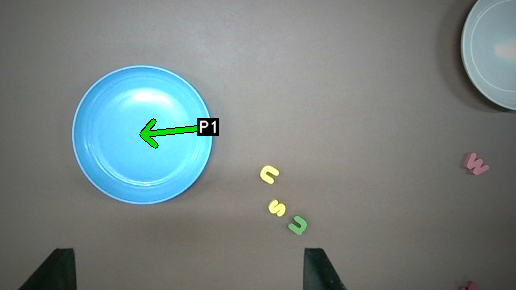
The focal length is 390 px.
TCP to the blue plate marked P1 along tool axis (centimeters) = 41
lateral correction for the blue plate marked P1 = left
